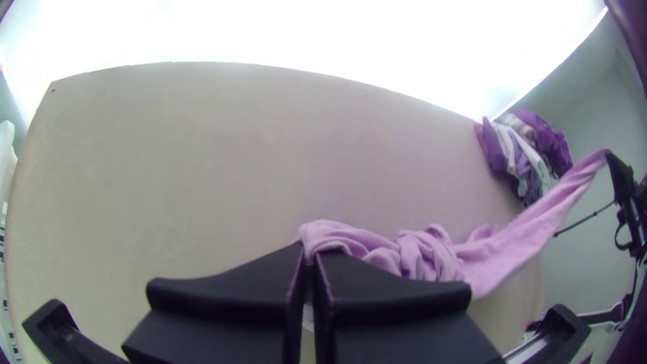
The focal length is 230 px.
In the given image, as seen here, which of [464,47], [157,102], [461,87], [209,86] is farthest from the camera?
[461,87]

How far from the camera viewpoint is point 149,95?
0.220 metres

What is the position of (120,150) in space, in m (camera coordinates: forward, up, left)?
(0.184, 0.038, 0.195)

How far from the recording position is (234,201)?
0.695ft

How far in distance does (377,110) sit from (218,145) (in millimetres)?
258

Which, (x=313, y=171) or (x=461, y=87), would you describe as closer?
(x=313, y=171)

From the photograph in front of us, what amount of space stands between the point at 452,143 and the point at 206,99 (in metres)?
0.467

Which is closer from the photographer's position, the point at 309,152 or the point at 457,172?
the point at 309,152

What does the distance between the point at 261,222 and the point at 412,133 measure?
0.305m

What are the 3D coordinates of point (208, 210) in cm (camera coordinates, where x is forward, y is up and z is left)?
(19.9, -2.2, 9.0)

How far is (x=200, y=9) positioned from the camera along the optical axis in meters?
0.293

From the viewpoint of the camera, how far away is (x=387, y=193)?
28.5 centimetres

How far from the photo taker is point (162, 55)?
339 millimetres

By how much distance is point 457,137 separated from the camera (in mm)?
450

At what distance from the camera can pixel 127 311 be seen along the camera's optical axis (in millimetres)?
132

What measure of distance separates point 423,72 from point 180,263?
692 mm

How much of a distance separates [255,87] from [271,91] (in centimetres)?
2.2

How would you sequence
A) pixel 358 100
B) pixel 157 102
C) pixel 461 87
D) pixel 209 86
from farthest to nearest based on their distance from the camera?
pixel 461 87, pixel 358 100, pixel 209 86, pixel 157 102

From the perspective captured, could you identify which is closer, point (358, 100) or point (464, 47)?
point (358, 100)

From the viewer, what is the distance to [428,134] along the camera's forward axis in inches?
15.48

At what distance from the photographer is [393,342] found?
0.035m

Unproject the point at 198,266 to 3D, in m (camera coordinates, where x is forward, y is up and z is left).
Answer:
(0.176, -0.069, 0.093)

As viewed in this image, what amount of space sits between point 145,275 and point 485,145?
73.3 centimetres
